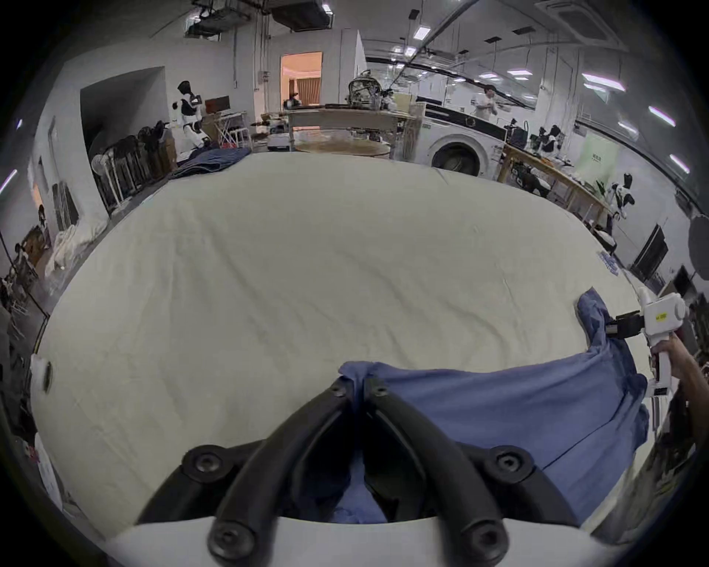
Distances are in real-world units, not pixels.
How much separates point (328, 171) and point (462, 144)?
1.076 m

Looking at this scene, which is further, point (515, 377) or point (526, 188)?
point (526, 188)

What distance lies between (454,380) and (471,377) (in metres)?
0.019

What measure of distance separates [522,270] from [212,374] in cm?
50.9

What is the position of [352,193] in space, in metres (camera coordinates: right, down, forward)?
(-0.005, -0.206, 0.451)

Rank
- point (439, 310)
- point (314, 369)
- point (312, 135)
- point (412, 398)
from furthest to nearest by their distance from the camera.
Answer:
1. point (312, 135)
2. point (439, 310)
3. point (314, 369)
4. point (412, 398)

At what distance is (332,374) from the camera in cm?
18.9

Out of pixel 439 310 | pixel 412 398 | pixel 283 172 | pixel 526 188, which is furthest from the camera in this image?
pixel 526 188

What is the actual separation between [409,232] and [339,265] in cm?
15.6

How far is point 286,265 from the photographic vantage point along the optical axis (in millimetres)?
277

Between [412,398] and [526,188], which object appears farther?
[526,188]

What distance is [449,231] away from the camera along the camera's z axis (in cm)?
38.0

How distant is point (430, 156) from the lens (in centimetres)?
114.7

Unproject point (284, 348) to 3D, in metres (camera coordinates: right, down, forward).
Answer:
(-0.072, 0.066, 0.201)

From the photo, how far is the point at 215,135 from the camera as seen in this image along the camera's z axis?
277.5 cm

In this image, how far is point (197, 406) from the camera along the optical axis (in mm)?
143

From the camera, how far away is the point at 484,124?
90.3cm

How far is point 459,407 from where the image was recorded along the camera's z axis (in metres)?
0.145

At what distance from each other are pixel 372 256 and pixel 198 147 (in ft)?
12.211

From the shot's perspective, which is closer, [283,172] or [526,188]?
[283,172]

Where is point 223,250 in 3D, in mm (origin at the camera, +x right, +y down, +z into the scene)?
(-206, -53, 287)

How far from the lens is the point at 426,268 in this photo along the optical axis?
0.989 feet

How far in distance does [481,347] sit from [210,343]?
0.314 metres
